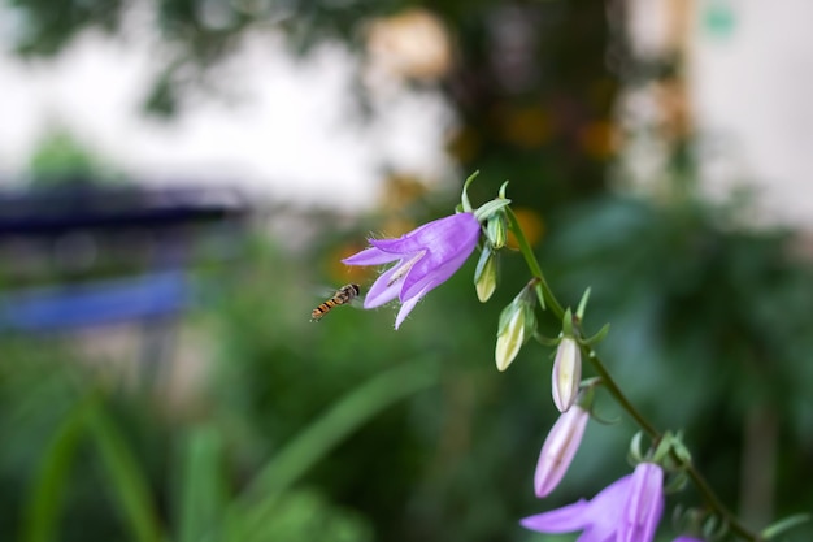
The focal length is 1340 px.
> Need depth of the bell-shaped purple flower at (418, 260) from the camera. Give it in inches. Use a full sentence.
The bell-shaped purple flower at (418, 260) lies at roughly 9.8 inches from the camera.
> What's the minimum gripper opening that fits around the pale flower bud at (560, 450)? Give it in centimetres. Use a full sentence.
The width of the pale flower bud at (560, 450) is 0.6 centimetres.
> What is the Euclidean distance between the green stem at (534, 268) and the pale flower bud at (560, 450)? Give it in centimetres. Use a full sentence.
Between the green stem at (534, 268) and the pale flower bud at (560, 450), the distance is 4.1 centimetres.
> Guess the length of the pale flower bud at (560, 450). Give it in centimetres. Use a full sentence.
The estimate for the length of the pale flower bud at (560, 450) is 1.9 centimetres.
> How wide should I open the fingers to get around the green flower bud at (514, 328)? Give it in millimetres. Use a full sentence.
Measured across, the green flower bud at (514, 328) comes to 7 millimetres.
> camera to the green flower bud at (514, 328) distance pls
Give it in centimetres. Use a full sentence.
The estimated depth of the green flower bud at (514, 328) from the camera is 25.3 centimetres.
